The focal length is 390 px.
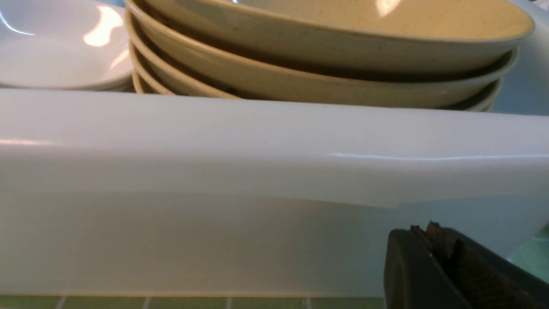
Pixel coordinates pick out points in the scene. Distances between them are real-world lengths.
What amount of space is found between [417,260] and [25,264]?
18.3 centimetres

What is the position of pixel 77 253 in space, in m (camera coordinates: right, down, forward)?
(-0.093, 0.044, 0.183)

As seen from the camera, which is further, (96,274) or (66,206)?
(96,274)

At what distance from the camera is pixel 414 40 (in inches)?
6.07

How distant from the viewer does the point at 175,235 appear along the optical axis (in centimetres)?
17.5

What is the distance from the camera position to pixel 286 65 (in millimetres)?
164

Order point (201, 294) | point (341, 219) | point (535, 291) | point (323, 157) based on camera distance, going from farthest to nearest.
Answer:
point (201, 294) → point (341, 219) → point (323, 157) → point (535, 291)

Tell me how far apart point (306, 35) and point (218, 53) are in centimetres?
3.8

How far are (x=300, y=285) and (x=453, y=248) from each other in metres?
0.134

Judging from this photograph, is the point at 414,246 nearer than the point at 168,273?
Yes

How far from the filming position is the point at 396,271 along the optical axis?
0.337ft

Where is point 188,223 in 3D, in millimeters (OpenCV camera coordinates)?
(-38, 28, 169)

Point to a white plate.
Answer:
(60, 55)

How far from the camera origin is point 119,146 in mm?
125

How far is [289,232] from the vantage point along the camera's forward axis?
0.584ft

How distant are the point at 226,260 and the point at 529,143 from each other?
0.460ft

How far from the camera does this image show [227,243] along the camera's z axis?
0.182m

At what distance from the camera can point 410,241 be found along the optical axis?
10.4 centimetres
